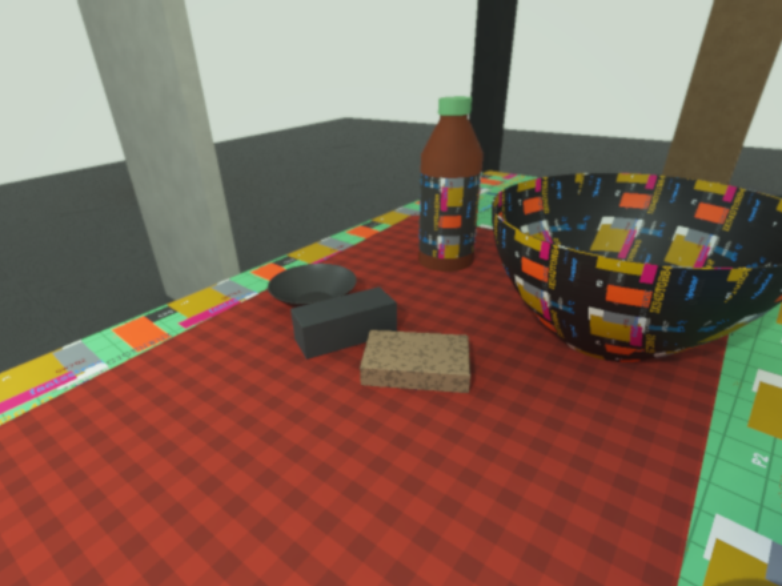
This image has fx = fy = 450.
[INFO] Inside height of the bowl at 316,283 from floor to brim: 2cm
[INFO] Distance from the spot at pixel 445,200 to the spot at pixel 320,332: 19cm
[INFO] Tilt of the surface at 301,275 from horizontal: 44 degrees
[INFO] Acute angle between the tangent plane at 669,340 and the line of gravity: 33 degrees
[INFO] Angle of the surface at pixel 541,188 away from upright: 6 degrees
